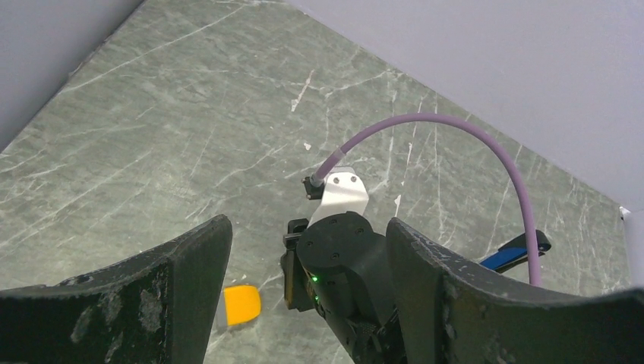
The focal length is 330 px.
nearest pick (the surface at x=368, y=183, the surface at x=547, y=117) = The surface at x=368, y=183.
